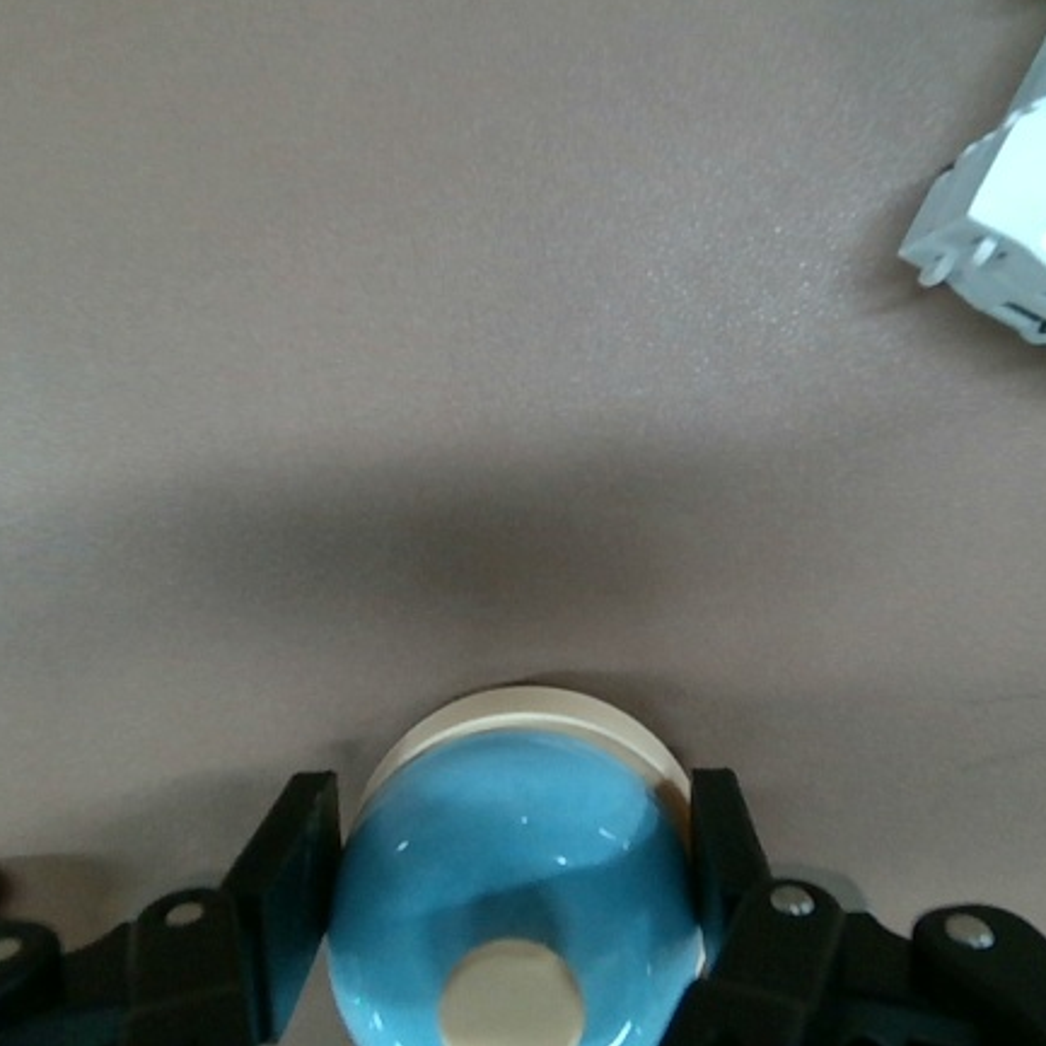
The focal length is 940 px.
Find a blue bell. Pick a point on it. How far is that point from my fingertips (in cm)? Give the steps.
Where the fingertips would meet: pixel (511, 812), depth ≈ 16.4 cm
Blue bell: pixel (510, 919), depth ≈ 12.8 cm
Forward = object depth - fingertip depth = 12.8 - 16.4 = -3.6 cm
Right of the fingertips ≈ 0.2 cm
Down from the fingertips ≈ 0.2 cm
Total distance = √(forward² + right² + down²) = √((-3.6)² + 0.2² + 0.2²) = 3.6 cm
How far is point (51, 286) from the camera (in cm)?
16.8
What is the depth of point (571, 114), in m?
0.16
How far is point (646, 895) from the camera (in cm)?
13.3
